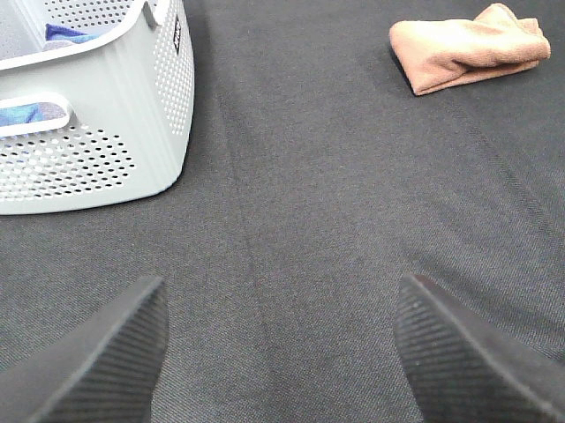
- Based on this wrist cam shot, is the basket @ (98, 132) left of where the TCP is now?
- Yes.
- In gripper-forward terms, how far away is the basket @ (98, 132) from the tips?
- 27.2 cm or so.
